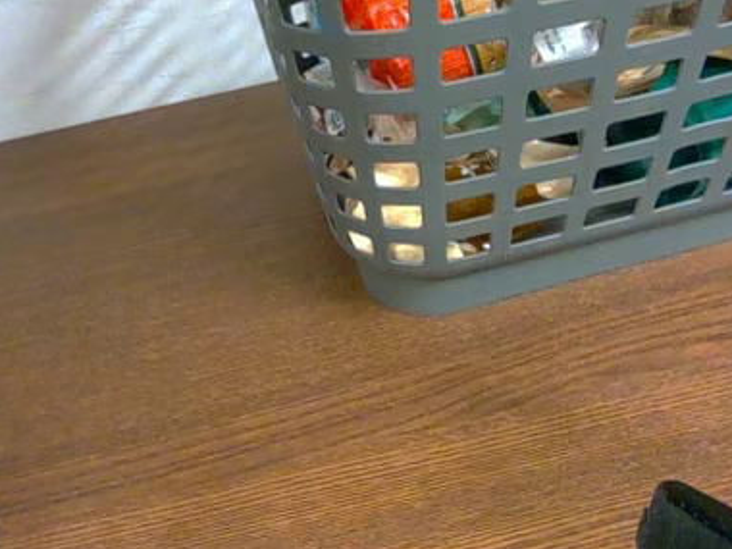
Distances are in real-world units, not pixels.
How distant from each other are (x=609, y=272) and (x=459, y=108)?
147 mm

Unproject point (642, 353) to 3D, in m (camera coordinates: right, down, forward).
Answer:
(0.130, 0.038, 0.299)

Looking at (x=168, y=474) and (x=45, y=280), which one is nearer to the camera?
(x=168, y=474)

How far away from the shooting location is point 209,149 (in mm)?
507

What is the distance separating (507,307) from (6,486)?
25.9 centimetres

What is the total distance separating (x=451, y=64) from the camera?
0.769 feet

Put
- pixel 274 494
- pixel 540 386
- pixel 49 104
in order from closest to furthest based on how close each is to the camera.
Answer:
pixel 274 494 → pixel 540 386 → pixel 49 104

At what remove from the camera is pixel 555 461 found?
0.26 m

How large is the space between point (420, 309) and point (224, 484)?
0.436 feet

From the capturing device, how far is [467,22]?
21.4 cm

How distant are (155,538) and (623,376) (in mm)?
218

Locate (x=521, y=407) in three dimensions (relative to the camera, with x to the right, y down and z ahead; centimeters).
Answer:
(7.0, 6.0, 28.3)

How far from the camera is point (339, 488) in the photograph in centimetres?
26.0

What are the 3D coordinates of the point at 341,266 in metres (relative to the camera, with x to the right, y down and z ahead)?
(-0.015, -0.004, 0.374)

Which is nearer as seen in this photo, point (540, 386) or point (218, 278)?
point (540, 386)

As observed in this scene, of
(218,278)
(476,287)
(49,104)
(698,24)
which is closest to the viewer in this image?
(698,24)

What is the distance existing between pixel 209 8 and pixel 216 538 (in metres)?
0.45

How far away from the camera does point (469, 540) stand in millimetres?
238

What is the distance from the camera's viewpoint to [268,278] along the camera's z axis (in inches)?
14.64

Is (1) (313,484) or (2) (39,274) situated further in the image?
(2) (39,274)

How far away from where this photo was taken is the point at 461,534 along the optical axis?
0.24 m

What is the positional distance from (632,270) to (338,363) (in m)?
0.17

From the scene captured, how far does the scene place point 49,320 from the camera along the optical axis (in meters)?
0.36
